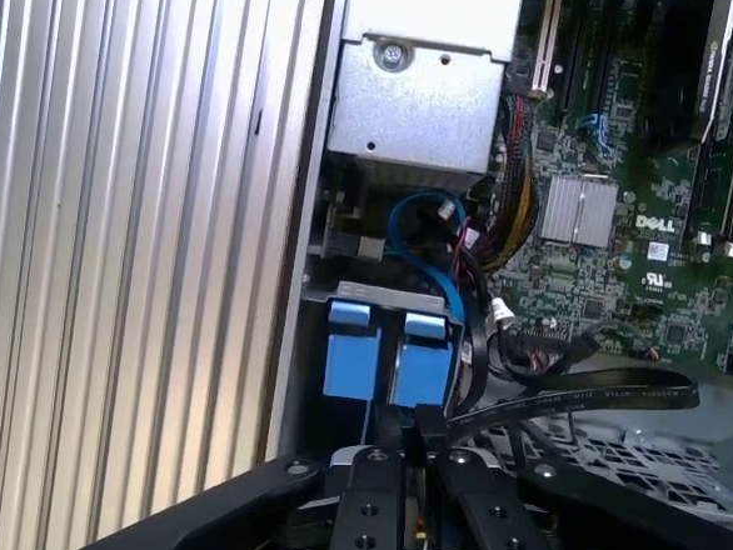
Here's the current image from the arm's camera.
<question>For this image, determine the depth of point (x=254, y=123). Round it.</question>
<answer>36 cm.</answer>
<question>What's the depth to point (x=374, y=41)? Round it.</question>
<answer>19 cm.</answer>
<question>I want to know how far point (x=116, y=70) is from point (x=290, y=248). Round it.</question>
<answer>27 cm.</answer>
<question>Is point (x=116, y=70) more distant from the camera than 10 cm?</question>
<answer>Yes.</answer>
